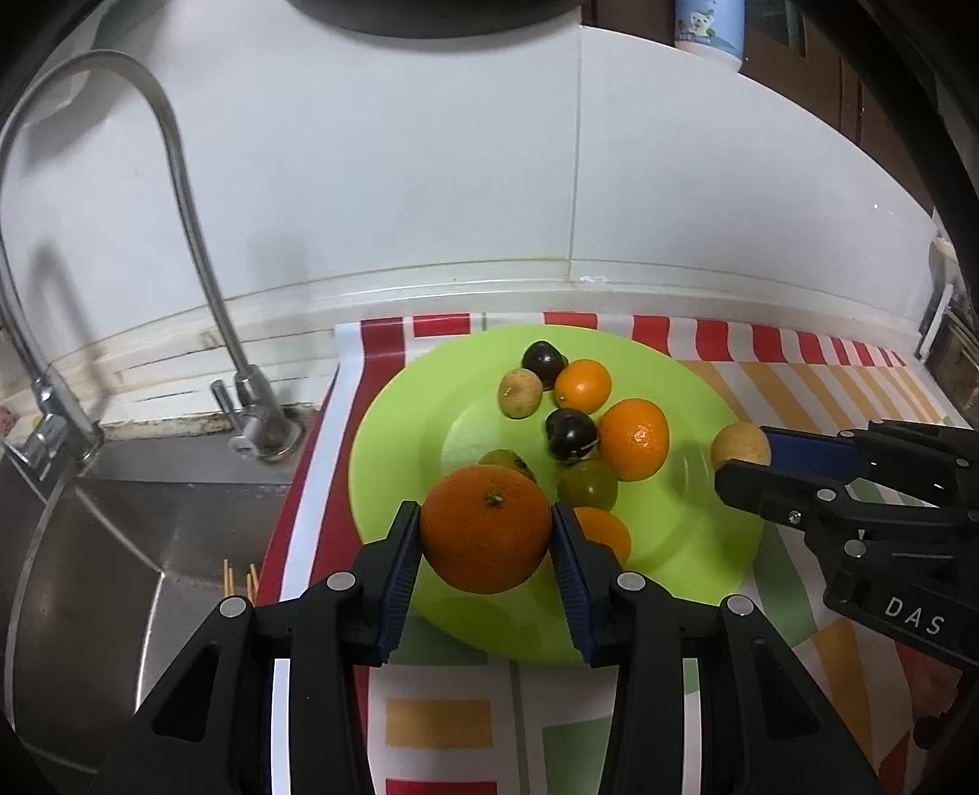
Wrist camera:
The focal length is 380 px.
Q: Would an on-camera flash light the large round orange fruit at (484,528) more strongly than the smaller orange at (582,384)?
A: yes
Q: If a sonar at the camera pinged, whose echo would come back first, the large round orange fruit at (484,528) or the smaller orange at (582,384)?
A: the large round orange fruit
